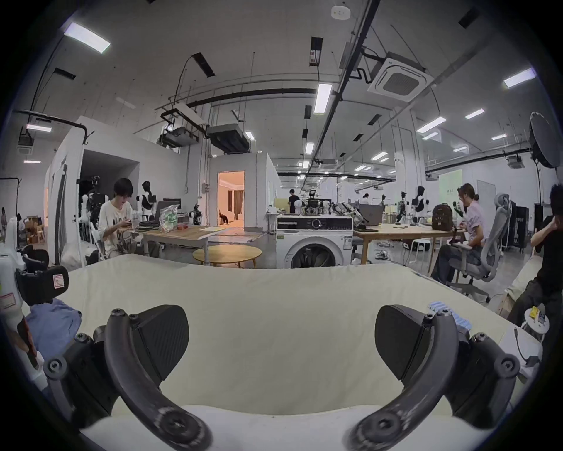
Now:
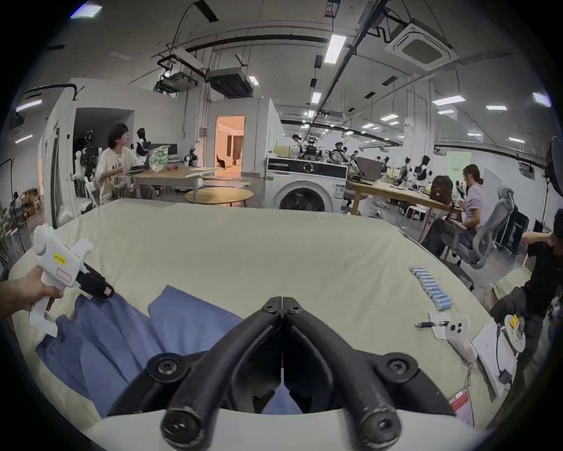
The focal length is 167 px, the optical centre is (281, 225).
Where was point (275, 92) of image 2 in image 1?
[271, 146]
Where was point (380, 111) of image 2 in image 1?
[370, 151]
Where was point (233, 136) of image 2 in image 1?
[234, 191]
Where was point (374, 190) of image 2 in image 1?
[379, 236]
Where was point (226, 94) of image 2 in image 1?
[226, 151]
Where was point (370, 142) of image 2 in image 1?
[364, 183]
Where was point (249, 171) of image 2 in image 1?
[251, 226]
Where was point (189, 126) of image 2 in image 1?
[191, 181]
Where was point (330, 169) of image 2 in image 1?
[337, 222]
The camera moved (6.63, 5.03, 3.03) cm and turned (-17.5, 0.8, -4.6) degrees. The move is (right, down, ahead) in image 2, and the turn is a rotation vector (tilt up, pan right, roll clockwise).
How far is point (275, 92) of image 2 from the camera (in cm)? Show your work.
Same point in image 1: (271, 146)
Lens distortion: too large to triangulate
Estimated depth ≈ 617.5 cm
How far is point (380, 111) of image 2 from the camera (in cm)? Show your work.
Same point in image 1: (370, 151)
Lens distortion: too large to triangulate
Estimated depth ≈ 564.0 cm
